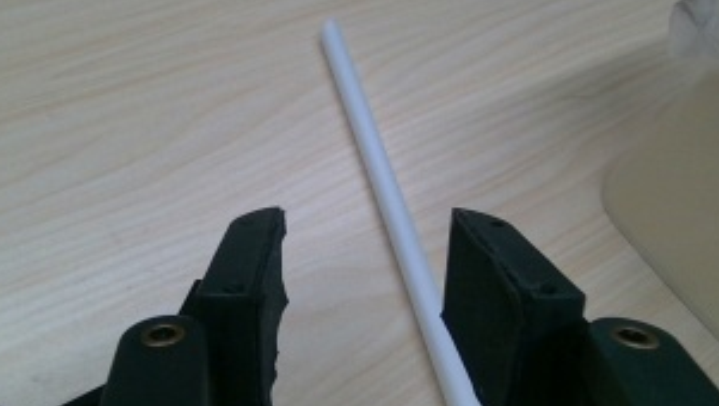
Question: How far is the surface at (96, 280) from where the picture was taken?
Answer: approximately 0.205 m

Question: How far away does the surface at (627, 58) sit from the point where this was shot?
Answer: approximately 0.341 m

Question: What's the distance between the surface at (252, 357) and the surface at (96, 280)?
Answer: approximately 0.159 m

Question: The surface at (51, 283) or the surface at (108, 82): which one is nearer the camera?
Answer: the surface at (51, 283)

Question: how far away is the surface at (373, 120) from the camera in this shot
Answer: approximately 0.272 m

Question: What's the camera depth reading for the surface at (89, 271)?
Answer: approximately 0.207 m

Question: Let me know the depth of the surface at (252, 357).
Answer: approximately 0.076 m

